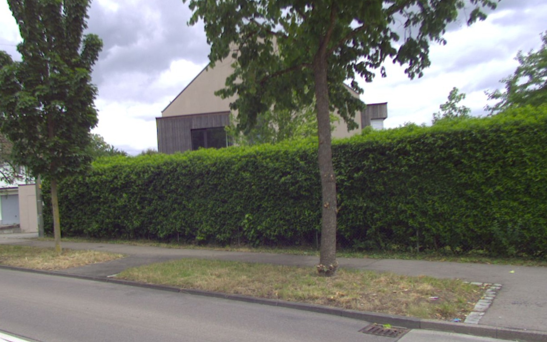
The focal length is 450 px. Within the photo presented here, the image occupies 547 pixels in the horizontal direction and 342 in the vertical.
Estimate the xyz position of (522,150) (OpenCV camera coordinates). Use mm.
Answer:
(4865, -372, 9877)

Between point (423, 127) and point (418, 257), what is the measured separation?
292cm

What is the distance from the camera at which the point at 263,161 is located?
12952 mm

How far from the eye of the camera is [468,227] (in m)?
10.3

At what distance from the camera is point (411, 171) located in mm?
10900

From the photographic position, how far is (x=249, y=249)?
13021 millimetres

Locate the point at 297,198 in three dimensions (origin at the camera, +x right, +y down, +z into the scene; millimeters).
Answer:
(644, 761, 12966)

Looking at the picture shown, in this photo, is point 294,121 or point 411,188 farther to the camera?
point 294,121

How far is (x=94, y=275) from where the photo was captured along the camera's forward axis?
9.42 m

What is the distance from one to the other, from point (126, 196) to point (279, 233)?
633cm

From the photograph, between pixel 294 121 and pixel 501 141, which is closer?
pixel 501 141

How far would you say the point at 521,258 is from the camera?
9938 millimetres

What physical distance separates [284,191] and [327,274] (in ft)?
15.9

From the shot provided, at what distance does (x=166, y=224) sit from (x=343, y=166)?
6.33 m

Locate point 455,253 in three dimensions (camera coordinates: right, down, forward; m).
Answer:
(3.97, 1.80, 10.63)

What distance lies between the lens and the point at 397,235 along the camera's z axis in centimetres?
1243

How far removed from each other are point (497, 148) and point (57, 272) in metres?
9.96

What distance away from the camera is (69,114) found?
452 inches

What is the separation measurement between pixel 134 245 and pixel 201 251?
3.42 meters

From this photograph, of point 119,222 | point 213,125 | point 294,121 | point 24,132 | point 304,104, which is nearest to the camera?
point 304,104

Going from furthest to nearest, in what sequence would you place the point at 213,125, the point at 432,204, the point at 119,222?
the point at 213,125
the point at 119,222
the point at 432,204

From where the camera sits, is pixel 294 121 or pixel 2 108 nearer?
pixel 2 108

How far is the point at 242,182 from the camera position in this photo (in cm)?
1318
